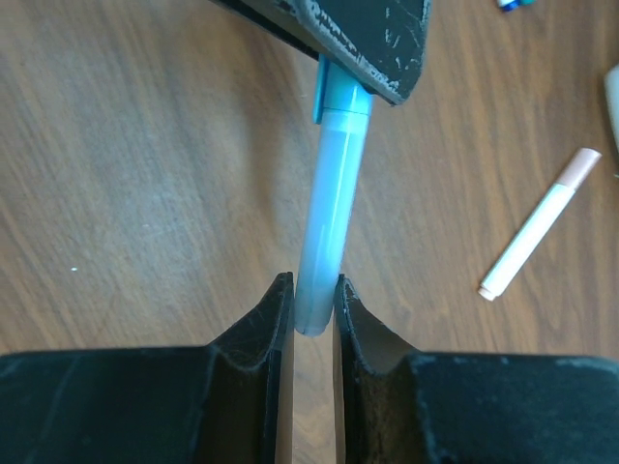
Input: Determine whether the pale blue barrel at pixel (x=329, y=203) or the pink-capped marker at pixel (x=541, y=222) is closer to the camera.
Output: the pale blue barrel
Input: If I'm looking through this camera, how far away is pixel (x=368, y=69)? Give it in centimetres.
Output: about 9.7 centimetres
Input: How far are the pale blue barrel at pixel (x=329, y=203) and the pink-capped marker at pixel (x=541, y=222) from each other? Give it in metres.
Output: about 0.200 metres
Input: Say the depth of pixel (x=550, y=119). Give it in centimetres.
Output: about 25.1 centimetres
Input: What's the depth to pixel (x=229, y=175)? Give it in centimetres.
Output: about 21.9 centimetres
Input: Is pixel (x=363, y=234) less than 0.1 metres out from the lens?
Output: nope
